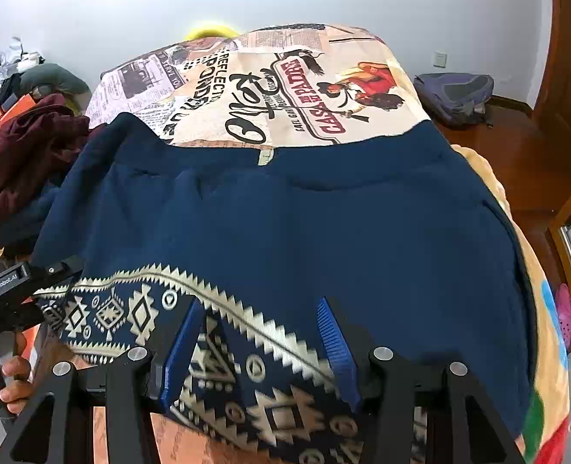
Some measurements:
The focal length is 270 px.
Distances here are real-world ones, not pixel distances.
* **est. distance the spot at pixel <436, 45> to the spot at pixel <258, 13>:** 96.0 centimeters
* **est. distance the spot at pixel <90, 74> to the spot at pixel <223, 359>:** 180.2 centimeters
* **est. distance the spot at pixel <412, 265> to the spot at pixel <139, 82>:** 65.2 centimeters
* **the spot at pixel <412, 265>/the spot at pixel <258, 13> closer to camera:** the spot at pixel <412, 265>
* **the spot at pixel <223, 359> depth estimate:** 12.0 centimeters
